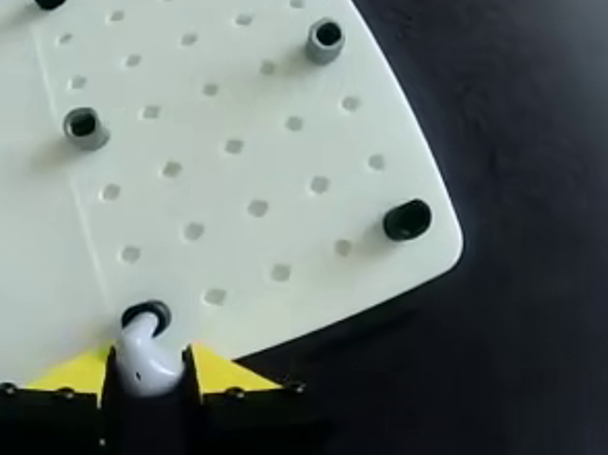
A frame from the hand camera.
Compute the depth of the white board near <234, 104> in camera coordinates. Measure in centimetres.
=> Approximately 13.2 cm.
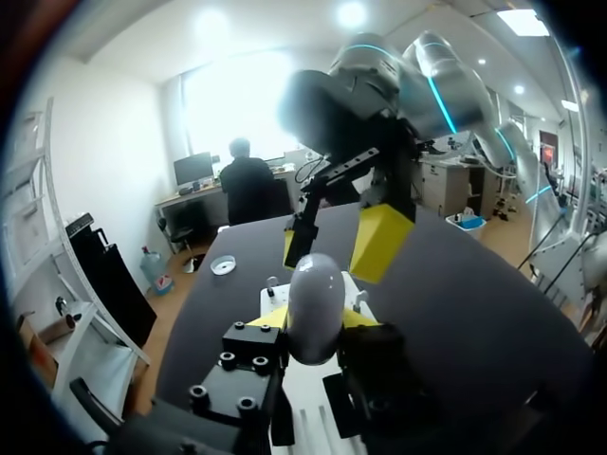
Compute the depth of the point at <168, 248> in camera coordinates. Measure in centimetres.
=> Approximately 206.9 cm.
